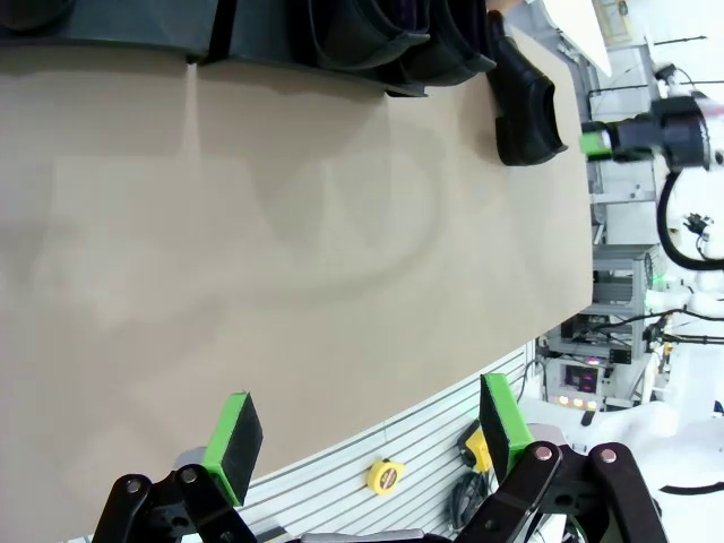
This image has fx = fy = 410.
<question>What distance is the stand seen at x=112, y=29 from the camera at (meters)?</question>
<answer>It's roughly 0.198 metres from the lens.</answer>
<question>Let me know how far beyond point x=172, y=149 point x=358, y=316 sits along the viewing direction. (in meters)</question>
<answer>Point x=358, y=316 is 0.132 metres farther back.</answer>
<question>If I drew a straight line from the stand seen at x=112, y=29 to point x=649, y=40, how long would it be (meters)?</question>
<answer>Roughly 4.426 metres in a straight line.</answer>
<question>Point x=431, y=46: more than 0.18 metres from the lens or not?</question>
<answer>Yes.</answer>
<question>checking depth order, point x=470, y=139 or point x=649, y=40 nearer the camera?</question>
<answer>Point x=470, y=139, it seems.</answer>
<question>Point x=104, y=471 is how far from the camera (meters)?</question>
<answer>0.259 metres or so.</answer>
<question>Estimate the real-world distance between point x=470, y=139 and point x=172, y=149. (in meters)</question>
<answer>roughly 0.408 metres</answer>
<question>Point x=358, y=316 to point x=104, y=471, how far (meters)?</question>
<answer>Straight line: 0.287 metres.</answer>
